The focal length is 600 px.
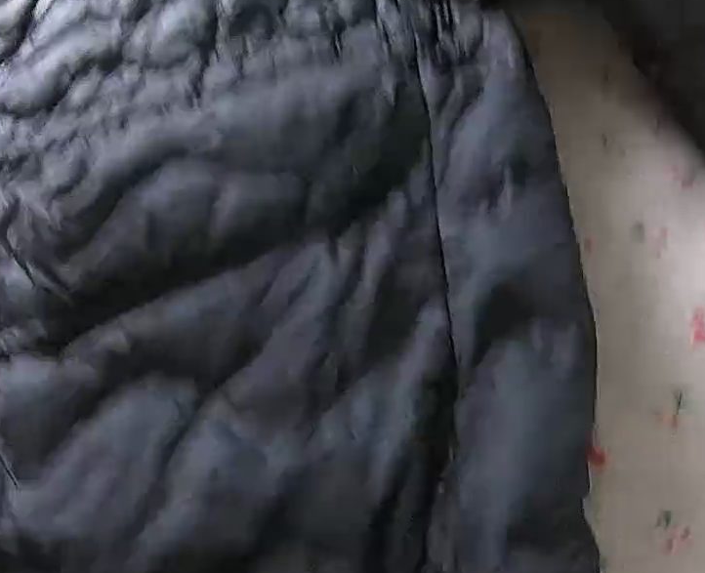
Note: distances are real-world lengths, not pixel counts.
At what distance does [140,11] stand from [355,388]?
0.189 metres

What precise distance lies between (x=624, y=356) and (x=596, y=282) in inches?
1.17

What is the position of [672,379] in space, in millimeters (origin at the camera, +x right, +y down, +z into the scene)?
(107, 28, 181)

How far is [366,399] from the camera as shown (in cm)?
16.4

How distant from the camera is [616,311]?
7.72 inches

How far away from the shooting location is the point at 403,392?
0.163 meters

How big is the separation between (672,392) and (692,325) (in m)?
0.027

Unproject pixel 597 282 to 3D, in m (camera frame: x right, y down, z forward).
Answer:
(0.086, -0.004, 0.203)

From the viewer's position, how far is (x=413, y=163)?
0.197 meters

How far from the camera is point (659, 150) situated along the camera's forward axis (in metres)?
0.223

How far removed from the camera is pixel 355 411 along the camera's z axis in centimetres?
16.2

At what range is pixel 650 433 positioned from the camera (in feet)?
0.573

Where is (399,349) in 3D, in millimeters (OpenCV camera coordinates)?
(14, 18, 171)

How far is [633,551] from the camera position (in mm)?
160

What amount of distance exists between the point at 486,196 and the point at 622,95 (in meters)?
0.110

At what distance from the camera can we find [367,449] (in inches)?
6.15
